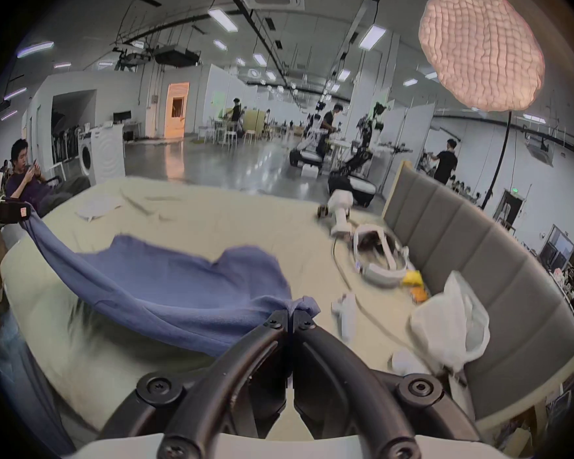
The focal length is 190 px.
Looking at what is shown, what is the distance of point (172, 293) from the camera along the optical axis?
0.389m

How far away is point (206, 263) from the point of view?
0.495 m

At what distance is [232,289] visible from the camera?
44.6 cm

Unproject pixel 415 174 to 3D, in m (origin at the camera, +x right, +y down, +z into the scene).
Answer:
(0.619, -0.267, 0.734)

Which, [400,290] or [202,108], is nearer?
[400,290]

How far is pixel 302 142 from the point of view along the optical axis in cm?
373.6

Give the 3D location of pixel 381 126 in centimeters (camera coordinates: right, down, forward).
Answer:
(117.1, -130.5, 191.0)

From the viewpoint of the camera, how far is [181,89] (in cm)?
487.3

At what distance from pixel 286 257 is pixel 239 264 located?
0.164 meters

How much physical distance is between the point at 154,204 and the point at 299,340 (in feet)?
3.011

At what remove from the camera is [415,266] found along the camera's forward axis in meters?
0.649

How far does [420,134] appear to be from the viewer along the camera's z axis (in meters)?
1.891

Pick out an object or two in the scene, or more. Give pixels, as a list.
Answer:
- grey headboard [472, 252]

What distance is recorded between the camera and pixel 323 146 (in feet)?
12.544

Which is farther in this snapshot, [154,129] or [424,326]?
[154,129]

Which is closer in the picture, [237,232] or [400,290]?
[400,290]

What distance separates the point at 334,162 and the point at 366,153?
1.668m

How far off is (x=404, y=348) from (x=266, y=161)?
13.037ft
